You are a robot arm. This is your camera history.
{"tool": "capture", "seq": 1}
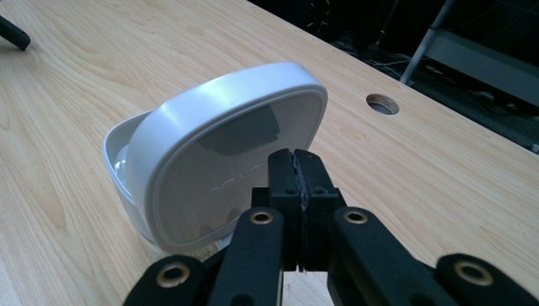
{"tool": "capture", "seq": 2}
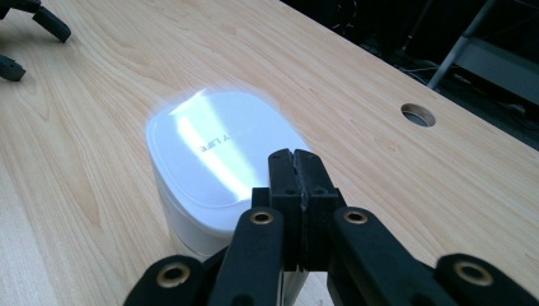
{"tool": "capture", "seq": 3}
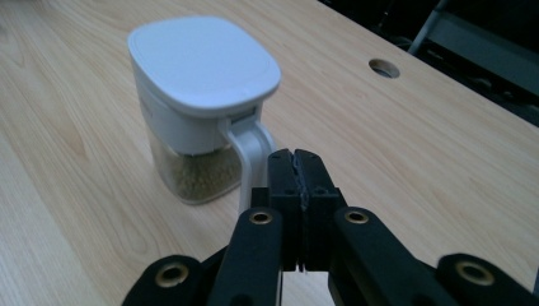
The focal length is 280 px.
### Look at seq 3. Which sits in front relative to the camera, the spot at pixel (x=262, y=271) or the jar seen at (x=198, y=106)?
the spot at pixel (x=262, y=271)

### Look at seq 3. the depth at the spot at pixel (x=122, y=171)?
0.8 ft

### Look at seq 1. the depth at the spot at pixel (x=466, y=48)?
5.2 ft

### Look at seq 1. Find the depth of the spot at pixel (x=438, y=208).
1.0 ft

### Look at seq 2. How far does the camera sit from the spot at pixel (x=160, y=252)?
0.7 ft

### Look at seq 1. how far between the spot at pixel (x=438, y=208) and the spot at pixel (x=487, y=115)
6.6 ft

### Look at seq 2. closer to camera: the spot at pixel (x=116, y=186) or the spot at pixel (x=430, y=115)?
the spot at pixel (x=116, y=186)

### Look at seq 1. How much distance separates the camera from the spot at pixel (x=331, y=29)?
7.3 ft

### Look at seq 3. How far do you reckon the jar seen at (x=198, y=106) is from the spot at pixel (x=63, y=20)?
1.1 ft

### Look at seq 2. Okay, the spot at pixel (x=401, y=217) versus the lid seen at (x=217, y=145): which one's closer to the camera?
the lid seen at (x=217, y=145)

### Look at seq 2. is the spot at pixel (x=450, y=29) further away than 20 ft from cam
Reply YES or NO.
NO

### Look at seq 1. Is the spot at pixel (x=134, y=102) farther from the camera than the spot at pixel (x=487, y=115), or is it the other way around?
the spot at pixel (x=487, y=115)

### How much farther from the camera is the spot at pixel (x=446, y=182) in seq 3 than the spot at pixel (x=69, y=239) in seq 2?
0.3 ft

